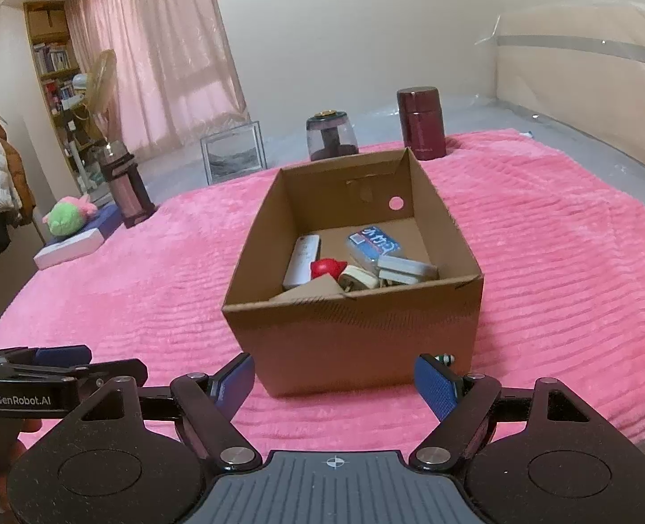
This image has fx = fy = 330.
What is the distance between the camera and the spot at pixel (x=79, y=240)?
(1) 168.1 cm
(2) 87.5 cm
2
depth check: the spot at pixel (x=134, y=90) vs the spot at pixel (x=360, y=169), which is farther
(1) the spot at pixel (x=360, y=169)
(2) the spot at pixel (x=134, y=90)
2
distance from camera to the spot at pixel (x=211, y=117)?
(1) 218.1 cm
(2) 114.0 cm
1
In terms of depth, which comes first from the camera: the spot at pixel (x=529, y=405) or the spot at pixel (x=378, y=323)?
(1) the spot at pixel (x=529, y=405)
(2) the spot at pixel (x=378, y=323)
1
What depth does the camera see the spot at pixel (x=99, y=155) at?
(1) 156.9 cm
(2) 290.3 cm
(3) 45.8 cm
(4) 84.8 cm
4
